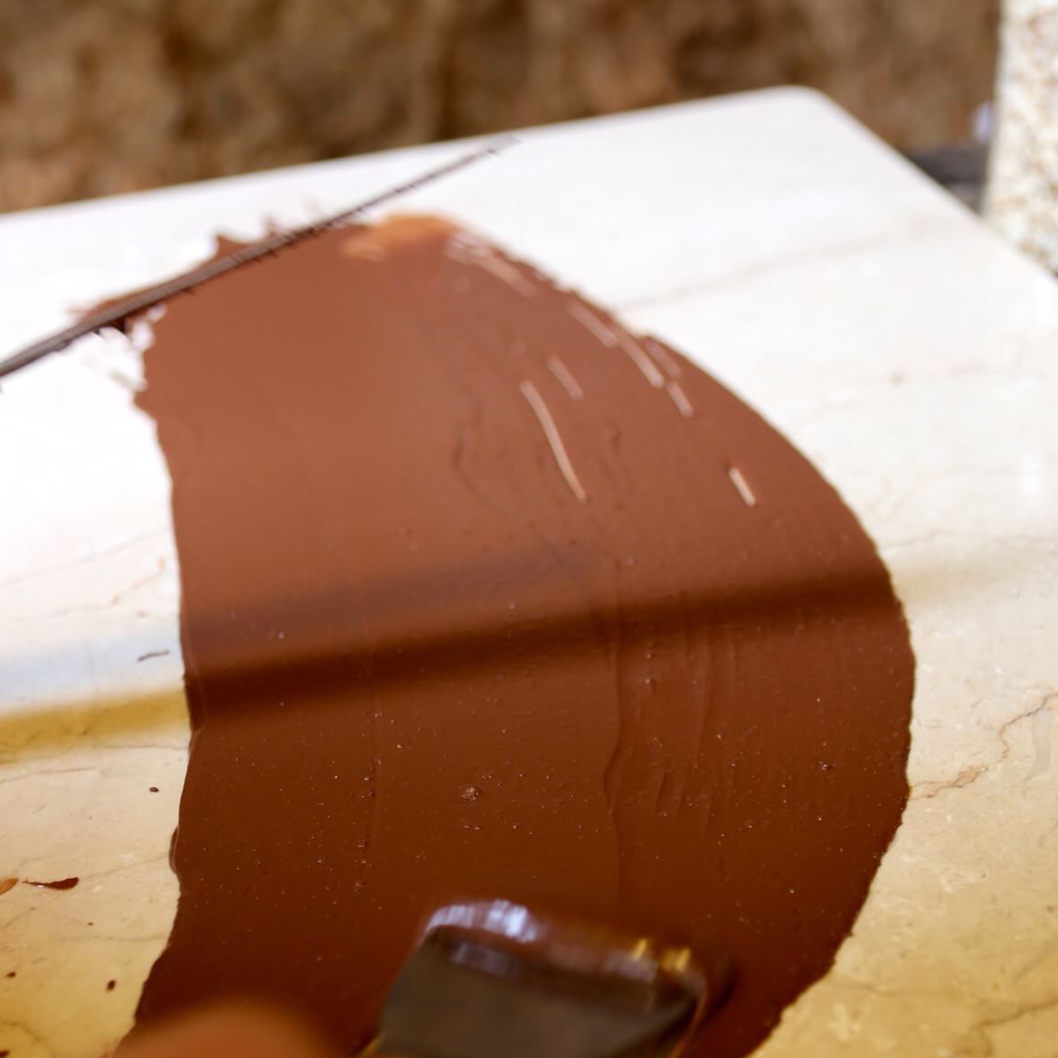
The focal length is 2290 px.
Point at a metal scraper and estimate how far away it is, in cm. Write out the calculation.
Location: (540, 1033)
Opposite edges: (381, 1025), (688, 1036)
Size in pixels = √((688 - 381)² + (1036 - 1025)²) = 307 px
Real size ≈ 9.5 cm
Distance = focal length × real size / size in pixels = 2290 × 9.5 / 307 = 70.9 cm
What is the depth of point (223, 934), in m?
0.776
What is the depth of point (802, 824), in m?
0.809
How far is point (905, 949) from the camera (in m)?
0.759
